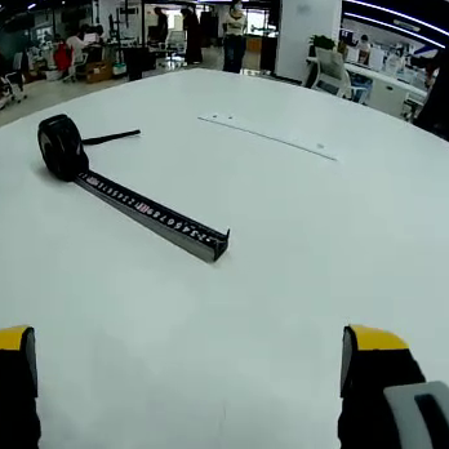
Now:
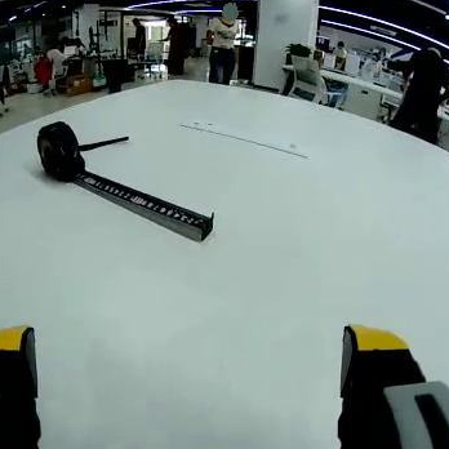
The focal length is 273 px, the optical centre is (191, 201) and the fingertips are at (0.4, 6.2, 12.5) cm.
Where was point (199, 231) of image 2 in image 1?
[206, 240]
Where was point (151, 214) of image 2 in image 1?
[156, 224]
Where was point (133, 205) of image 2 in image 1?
[137, 213]
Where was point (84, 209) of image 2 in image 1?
[86, 212]
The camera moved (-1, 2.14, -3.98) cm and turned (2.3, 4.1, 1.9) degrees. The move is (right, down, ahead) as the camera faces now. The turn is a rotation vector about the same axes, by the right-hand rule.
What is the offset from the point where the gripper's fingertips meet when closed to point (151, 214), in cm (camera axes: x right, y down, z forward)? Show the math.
Same point in image 1: (156, 224)
Lens distortion: small
Without the rotation = (156, 224) rotated by (-2.3, -4.1, -1.9) degrees = (137, 237)
Disparity in y = 237 - 214 = 23 px
Pixels from centre = 237 - 201 = 36 px
Depth = (focal length * move down - pixels from centre * move ahead) / disparity = (273 * 2.14 - 36 * (-3.98)) / 23 = (584.22 - (-143.28)) / 23 = 727.5 / 23 = 31.6 cm
Right of the camera = (x - centre x) * depth / focal length = (151 - 191) * 31.6 / 273 = -4.6 cm
Down from the camera = (y - centre y) * depth / focal length = (214 - 201) * 31.6 / 273 = 1.5 cm
Offset = (right, down, depth) - fingertips = (-4.6, 1.5, 31.6) - (0.4, 6.2, 12.5) = (-5.0, -4.7, 19.1) cm
If I closed now, would that point be between the fingertips? no
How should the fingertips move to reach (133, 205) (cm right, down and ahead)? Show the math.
Same point in image 1: (137, 213)
Lens distortion: small
Without the rotation = (137, 213) rotated by (-2.3, -4.1, -1.9) degrees = (117, 226)
Disparity in y = 226 - 205 = 21 px
Pixels from centre = 226 - 201 = 25 px
Depth = (focal length * move down - pixels from centre * move ahead) / disparity = (273 * 2.14 - 25 * (-3.98)) / 21 = (584.22 - (-99.5)) / 21 = 683.72 / 21 = 32.6 cm
Right of the camera = (x - centre x) * depth / focal length = (133 - 191) * 32.6 / 273 = -6.9 cm
Down from the camera = (y - centre y) * depth / focal length = (205 - 201) * 32.6 / 273 = 0.5 cm
Offset = (right, down, depth) - fingertips = (-6.9, 0.5, 32.6) - (0.4, 6.2, 12.5) = (-7.3, -5.7, 20.1) cm
If I closed now, would that point be between the fingertips? no
